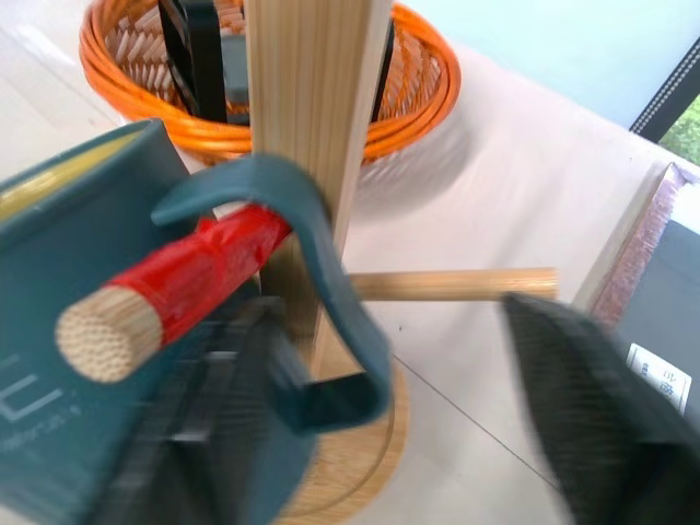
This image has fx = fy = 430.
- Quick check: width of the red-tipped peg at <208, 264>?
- 1.3 centimetres
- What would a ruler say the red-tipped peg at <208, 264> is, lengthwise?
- 4.5 centimetres
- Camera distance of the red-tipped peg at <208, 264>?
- 7.1 centimetres
